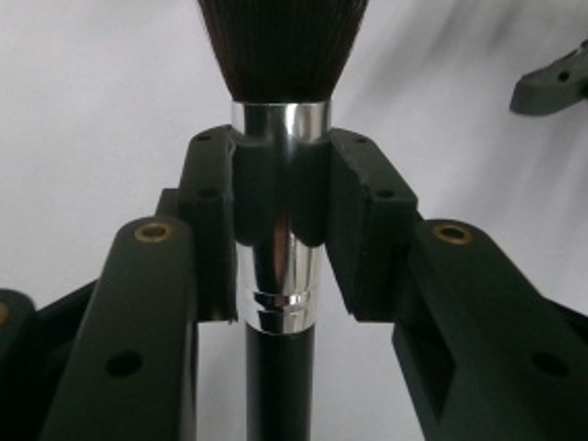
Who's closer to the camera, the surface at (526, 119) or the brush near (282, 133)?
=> Comparing the surface at (526, 119) with the brush near (282, 133), the nearer to the camera is the brush near (282, 133).
